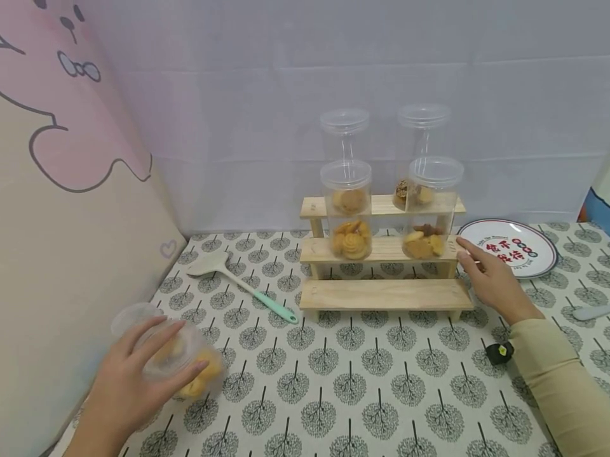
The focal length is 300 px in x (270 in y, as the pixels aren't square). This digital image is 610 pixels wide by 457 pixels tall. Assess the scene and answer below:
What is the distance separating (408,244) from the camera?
504 mm

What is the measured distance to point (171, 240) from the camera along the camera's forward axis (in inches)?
30.22

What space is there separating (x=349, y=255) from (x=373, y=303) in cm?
9.8

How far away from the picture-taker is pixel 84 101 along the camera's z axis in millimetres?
561

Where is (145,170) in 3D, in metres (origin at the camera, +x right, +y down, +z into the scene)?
(-0.350, -0.142, 0.711)

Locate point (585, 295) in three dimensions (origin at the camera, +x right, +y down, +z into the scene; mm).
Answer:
(514, 137, 505)

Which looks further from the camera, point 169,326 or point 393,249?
point 393,249

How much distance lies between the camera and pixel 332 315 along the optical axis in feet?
1.871

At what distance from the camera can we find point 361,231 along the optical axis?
0.513 metres

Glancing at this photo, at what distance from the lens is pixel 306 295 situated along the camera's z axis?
0.550 metres

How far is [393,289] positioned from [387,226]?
26.4cm

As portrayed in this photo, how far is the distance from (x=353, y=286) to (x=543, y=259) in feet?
1.336

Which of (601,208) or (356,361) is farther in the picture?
(601,208)

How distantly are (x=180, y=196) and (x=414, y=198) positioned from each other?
550mm

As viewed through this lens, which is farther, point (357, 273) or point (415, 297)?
point (357, 273)

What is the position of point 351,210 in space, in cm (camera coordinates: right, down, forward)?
(8.4, -3.5, 53.2)

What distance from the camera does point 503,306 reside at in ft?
1.369

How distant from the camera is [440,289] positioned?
1.670ft

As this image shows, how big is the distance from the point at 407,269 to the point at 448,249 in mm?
136

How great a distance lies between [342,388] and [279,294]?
235 millimetres

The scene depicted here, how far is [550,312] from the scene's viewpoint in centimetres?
49.4
